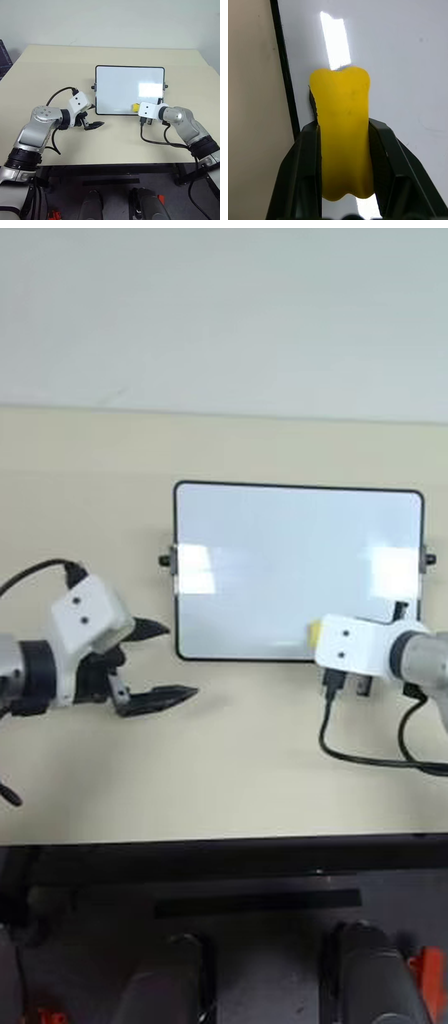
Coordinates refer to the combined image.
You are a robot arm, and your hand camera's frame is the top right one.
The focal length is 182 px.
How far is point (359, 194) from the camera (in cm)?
8.3
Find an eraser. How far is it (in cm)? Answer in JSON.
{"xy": [342, 133], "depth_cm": 8.4}
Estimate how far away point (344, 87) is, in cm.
8.8
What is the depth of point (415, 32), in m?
0.12
